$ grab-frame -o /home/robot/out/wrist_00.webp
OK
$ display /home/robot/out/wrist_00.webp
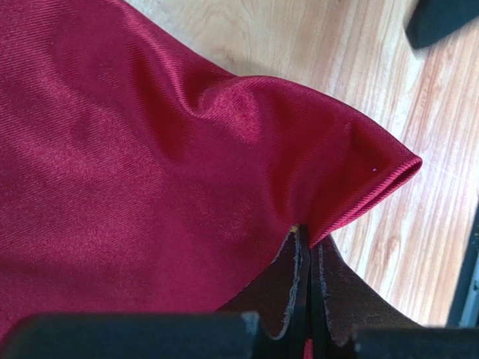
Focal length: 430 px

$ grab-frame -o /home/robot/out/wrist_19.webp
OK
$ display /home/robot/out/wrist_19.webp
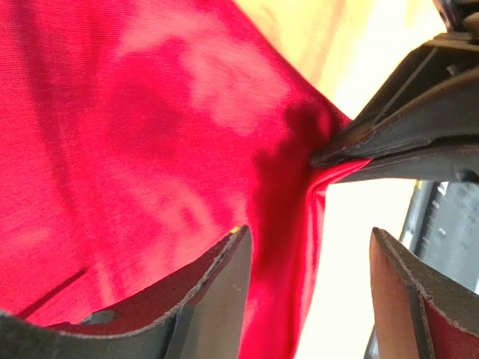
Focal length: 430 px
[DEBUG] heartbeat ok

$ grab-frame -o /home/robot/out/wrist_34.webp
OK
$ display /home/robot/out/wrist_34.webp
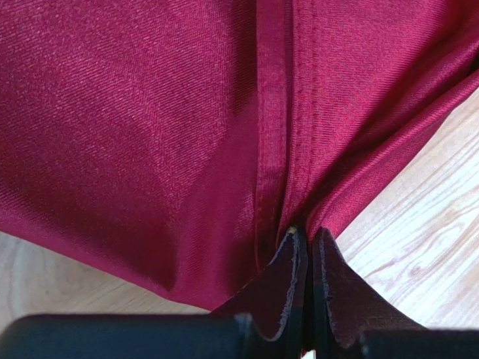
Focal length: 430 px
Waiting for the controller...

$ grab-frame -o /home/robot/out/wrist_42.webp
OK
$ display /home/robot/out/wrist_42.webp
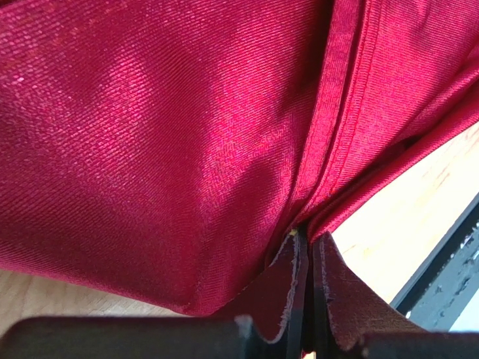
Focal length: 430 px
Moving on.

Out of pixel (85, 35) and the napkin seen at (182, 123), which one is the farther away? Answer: the napkin seen at (182, 123)
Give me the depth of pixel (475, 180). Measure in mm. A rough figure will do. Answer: 265 mm
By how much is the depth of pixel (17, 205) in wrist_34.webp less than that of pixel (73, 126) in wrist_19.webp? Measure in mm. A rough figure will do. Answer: 40 mm
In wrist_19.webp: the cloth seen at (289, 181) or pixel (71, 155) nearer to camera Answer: pixel (71, 155)
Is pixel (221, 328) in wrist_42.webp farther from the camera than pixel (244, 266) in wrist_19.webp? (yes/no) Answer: no
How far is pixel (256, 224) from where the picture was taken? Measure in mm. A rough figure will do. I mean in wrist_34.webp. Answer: 140 mm
